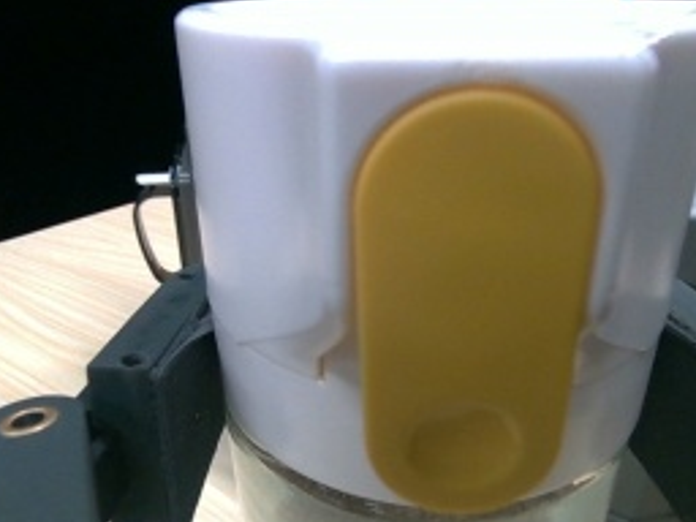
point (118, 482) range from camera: 7 cm
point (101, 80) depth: 138 cm
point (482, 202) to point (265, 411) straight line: 4 cm
